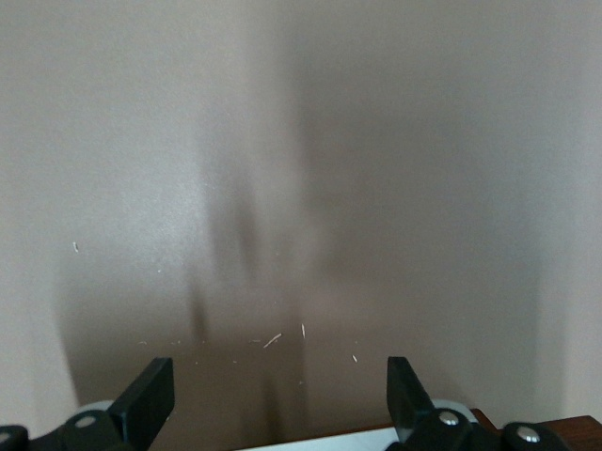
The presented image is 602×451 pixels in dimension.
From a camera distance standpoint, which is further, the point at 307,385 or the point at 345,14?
the point at 307,385

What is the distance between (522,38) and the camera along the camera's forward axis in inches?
9.75

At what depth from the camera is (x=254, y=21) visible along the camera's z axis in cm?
22.7

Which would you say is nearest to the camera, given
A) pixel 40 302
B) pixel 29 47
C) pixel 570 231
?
pixel 29 47

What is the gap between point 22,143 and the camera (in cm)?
22.6

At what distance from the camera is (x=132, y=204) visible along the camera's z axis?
0.241m

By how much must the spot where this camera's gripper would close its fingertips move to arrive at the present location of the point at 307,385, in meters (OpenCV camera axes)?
(0.013, 0.059, 0.117)

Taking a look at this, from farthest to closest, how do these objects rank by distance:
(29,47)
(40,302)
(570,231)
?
1. (570,231)
2. (40,302)
3. (29,47)

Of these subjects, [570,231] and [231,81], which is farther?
[570,231]

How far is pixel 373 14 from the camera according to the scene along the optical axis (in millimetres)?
235

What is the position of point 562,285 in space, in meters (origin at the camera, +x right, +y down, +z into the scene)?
(0.208, 0.045, 0.289)

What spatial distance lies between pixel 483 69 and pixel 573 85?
69 millimetres

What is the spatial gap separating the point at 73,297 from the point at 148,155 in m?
0.111

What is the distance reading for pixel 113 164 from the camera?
235 mm

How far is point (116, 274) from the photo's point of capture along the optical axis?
0.816 ft

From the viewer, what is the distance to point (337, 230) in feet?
0.855

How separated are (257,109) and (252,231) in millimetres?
82

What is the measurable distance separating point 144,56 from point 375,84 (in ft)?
0.488

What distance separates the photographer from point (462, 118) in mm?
255

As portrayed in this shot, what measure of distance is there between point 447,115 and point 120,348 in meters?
0.284

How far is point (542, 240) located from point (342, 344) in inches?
6.85

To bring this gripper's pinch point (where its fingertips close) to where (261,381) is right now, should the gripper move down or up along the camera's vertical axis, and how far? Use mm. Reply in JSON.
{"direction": "down", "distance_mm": 53}

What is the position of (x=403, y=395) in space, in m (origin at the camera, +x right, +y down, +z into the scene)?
(0.033, 0.055, 0.121)

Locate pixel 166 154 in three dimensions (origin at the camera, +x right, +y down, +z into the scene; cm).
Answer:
(-9.0, -4.9, 23.7)

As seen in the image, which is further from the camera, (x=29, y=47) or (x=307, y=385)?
(x=307, y=385)

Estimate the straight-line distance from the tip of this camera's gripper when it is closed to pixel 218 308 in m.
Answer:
0.110

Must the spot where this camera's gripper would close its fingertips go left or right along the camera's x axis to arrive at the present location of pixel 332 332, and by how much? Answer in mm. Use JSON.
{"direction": "right", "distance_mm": 32}
